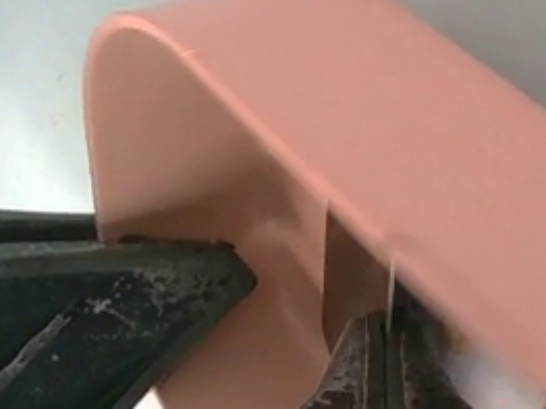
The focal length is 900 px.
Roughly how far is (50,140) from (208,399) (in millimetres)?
134

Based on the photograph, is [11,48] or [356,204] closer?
[356,204]

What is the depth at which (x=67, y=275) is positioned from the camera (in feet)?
0.592

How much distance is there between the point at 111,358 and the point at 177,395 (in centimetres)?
1.6

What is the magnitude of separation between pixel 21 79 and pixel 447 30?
17.6 centimetres

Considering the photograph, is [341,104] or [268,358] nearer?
[341,104]

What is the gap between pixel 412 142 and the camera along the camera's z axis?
11.2 centimetres

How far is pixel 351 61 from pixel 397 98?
1.1 cm

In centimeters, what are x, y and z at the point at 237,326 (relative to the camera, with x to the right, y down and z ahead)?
(-0.7, 2.6, 19.4)

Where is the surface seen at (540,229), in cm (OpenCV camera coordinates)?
(3.1, 0.3, 10.0)

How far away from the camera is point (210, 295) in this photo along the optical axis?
0.189 meters

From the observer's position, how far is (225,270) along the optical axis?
188 mm

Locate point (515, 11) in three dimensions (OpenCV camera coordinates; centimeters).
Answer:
(4.2, -3.4, 15.3)

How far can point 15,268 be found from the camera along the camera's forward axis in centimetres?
17.8

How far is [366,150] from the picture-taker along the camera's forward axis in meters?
0.111

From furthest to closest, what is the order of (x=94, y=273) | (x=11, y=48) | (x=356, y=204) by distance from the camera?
(x=11, y=48)
(x=94, y=273)
(x=356, y=204)

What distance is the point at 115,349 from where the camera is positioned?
18.6 centimetres

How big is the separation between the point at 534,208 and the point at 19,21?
225mm

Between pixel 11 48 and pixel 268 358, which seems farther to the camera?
pixel 11 48

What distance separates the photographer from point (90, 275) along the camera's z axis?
0.596 ft

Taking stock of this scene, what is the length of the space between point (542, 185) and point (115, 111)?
0.087 metres

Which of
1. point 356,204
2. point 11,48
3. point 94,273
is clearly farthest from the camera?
point 11,48

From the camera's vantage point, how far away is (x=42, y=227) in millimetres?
199
